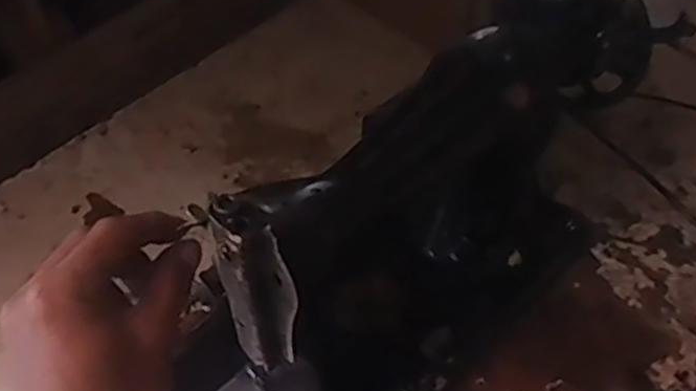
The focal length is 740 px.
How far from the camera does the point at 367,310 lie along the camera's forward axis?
1.873 ft

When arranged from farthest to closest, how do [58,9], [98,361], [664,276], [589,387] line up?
[58,9]
[664,276]
[589,387]
[98,361]

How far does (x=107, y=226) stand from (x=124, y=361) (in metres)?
0.07

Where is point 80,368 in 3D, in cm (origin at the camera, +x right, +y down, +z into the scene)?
(-12.1, 7.8, 32.9)

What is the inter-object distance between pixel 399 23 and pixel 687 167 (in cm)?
32.4

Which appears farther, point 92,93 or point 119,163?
point 92,93

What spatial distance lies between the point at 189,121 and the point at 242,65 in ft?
0.30

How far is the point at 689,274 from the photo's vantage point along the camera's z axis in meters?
0.59

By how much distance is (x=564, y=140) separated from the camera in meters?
0.68

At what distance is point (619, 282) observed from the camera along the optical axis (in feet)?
1.94

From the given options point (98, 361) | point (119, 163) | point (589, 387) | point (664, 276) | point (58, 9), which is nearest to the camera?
point (98, 361)

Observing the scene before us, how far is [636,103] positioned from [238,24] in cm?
46.3

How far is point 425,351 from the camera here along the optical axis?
0.55 metres

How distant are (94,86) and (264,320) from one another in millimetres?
482

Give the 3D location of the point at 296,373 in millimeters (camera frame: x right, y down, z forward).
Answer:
(-38, 131, 536)

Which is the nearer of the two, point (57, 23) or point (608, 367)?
point (608, 367)

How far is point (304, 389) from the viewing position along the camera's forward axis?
52.9 cm

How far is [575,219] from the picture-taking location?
0.63 m

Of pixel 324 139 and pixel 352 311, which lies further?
pixel 324 139

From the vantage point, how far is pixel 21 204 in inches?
25.72

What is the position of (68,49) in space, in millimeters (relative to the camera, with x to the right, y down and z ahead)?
(-298, -155, 796)

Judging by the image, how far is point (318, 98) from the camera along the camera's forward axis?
742 mm

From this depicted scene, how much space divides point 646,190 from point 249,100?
0.38 meters
